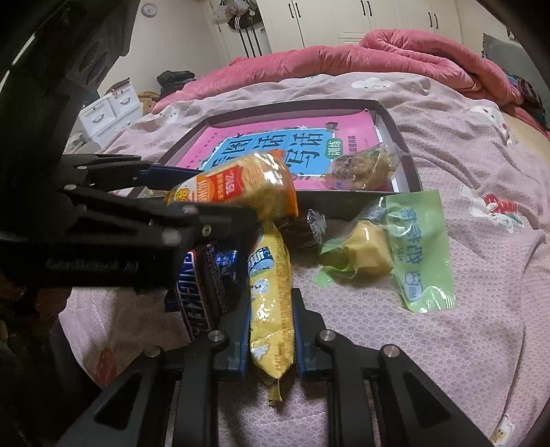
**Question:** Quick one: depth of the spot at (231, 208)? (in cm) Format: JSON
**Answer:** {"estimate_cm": 11.0}

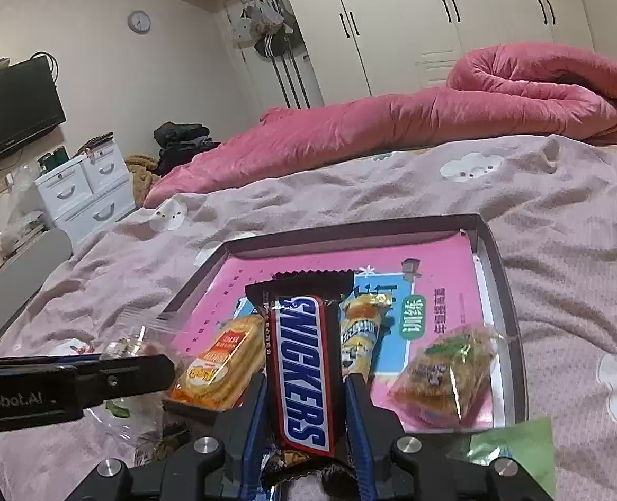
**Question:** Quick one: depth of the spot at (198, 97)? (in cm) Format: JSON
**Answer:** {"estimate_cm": 260.9}

